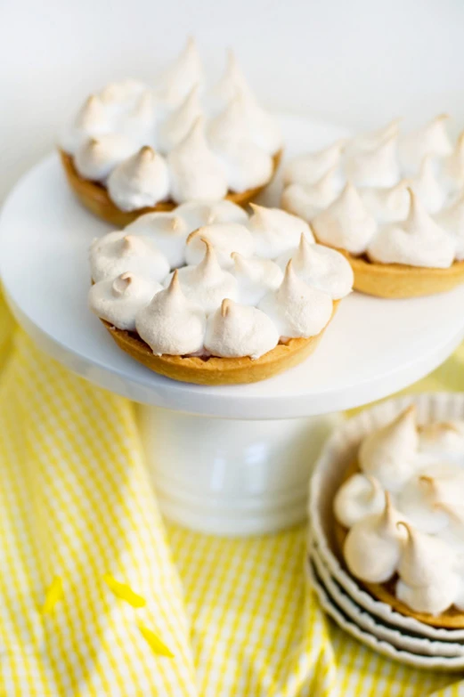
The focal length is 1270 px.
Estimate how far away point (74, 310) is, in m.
0.537
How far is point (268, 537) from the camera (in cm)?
63.2
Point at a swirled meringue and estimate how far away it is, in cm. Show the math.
Location: (239, 150)
Endpoints: (221, 112), (255, 186)
Size in pixels = sqrt((255 - 221)**2 + (186 - 112)**2) = 81 px
Actual size ~ 3.7 cm
Distance from the camera = focal length * actual size / size in pixels = 1270 * 3.7 / 81 = 58.0 cm
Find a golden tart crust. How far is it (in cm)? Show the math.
Location: (217, 364)
Endpoints: (116, 343), (312, 352)
Size in pixels = sqrt((312 - 116)**2 + (352 - 343)**2) = 196 px
Actual size ~ 7.7 cm
Distance from the camera = focal length * actual size / size in pixels = 1270 * 7.7 / 196 = 49.9 cm
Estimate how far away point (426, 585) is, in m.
0.524
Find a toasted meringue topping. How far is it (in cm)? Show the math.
Location: (374, 546)
Endpoints: (364, 579), (388, 495)
Size in pixels = sqrt((388 - 364)**2 + (579 - 495)**2) = 87 px
Actual size ~ 3.7 cm
Distance from the camera = focal length * actual size / size in pixels = 1270 * 3.7 / 87 = 54.0 cm
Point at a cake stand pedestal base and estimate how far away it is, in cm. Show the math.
Location: (232, 469)
Endpoints: (148, 464), (308, 473)
Size in pixels = sqrt((308 - 148)**2 + (473 - 464)**2) = 160 px
Actual size ~ 7.9 cm
Distance from the camera = focal length * actual size / size in pixels = 1270 * 7.9 / 160 = 62.7 cm
